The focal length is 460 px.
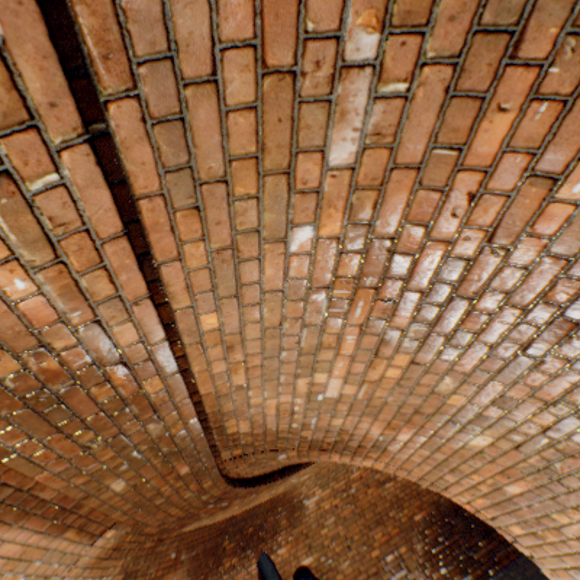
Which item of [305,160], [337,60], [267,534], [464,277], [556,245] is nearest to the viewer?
[337,60]

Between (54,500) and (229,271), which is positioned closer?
(229,271)

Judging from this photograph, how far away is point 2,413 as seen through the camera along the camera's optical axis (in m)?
1.51

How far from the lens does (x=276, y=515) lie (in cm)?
674

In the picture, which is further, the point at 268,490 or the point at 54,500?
the point at 268,490

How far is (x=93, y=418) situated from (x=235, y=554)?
5.47 metres

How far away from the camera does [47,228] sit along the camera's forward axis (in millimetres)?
1059

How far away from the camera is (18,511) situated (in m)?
2.33

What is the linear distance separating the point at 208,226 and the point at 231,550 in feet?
20.2

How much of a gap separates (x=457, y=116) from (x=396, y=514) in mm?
7898

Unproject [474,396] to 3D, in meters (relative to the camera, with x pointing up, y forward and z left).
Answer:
(-0.56, 2.57, -0.95)

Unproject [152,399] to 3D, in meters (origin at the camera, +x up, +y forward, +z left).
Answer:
(-0.50, 2.06, 0.63)

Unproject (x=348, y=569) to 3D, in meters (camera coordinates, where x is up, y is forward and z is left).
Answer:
(-4.41, 7.44, -0.88)

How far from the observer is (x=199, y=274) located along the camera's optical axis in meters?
1.67

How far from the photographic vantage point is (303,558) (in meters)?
7.16

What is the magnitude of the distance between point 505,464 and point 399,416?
69 centimetres

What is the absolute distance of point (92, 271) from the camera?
1.25m

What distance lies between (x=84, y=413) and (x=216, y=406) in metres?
1.08

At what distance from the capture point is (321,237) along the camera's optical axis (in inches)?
64.0

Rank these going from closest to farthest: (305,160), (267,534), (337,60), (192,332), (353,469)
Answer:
1. (337,60)
2. (305,160)
3. (192,332)
4. (267,534)
5. (353,469)

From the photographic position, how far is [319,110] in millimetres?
1199

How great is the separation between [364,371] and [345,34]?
6.14 feet

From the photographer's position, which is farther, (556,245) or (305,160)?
(556,245)
